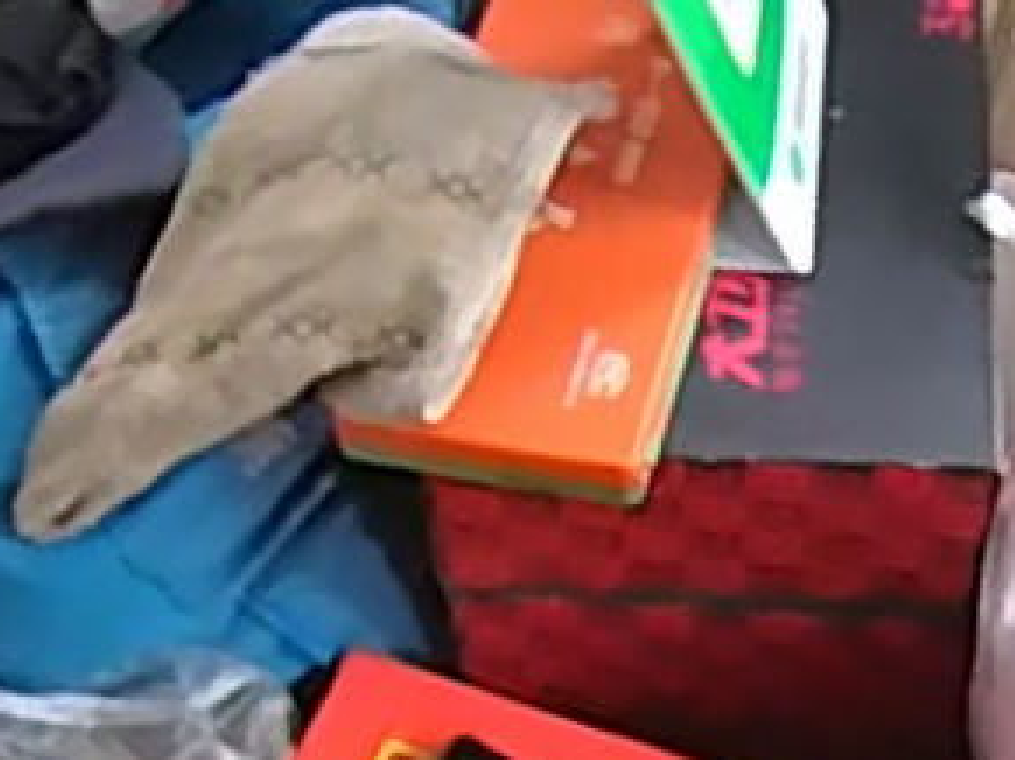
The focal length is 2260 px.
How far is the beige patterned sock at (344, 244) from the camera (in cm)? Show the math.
Endpoints: (375, 9), (73, 538)
Physical size ~ 17.5 cm
Apparent size = sqrt((375 - 73)**2 + (538 - 9)**2) = 609 px
Distance = focal length * physical size / apparent size = 2260 * 17.5 / 609 = 64.9 cm
